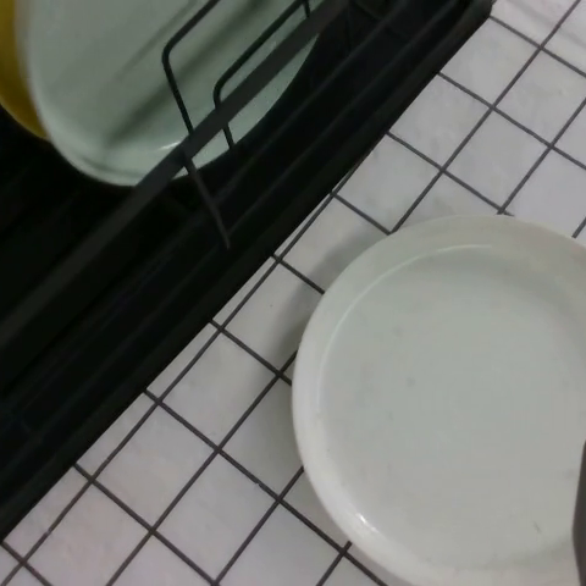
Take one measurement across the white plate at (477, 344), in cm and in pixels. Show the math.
Actual span: about 19.6 cm
Edge pixels: (374, 560), (575, 242)
Span in the image = sqrt((575 - 374)^2 + (560 - 242)^2) = 376 px
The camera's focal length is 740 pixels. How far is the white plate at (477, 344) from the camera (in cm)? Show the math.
Distance from the camera = focal length * actual span / span in the image = 740 * 19.6 / 376 = 38.6 cm
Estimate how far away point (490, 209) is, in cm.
41.4
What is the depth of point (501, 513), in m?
0.36
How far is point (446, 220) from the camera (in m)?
0.41
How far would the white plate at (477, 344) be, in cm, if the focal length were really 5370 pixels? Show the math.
Distance from the camera = focal length * actual span / span in the image = 5370 * 19.6 / 376 = 279.9 cm
